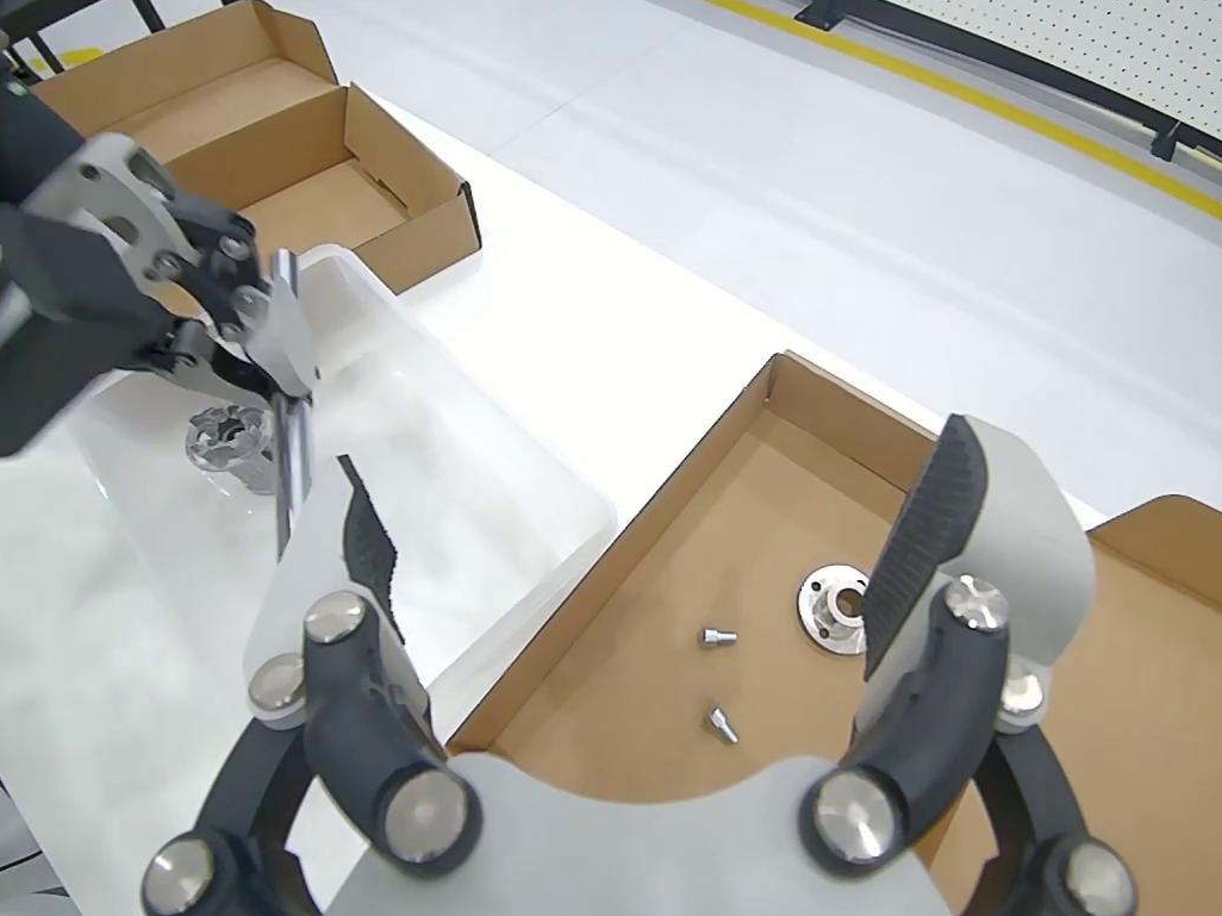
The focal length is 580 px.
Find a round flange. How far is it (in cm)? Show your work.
Position in the image: (833, 604)
Edges: (829, 652), (832, 564)
Size in pixels = sqrt((832 - 829)^2 + (652 - 564)^2) = 88 px
True size ≈ 5.1 cm
Depth = focal length * true size / size in pixels = 580 * 5.1 / 88 = 33.6 cm
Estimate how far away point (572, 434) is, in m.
0.419
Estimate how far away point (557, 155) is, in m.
1.273
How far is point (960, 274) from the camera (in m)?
1.133
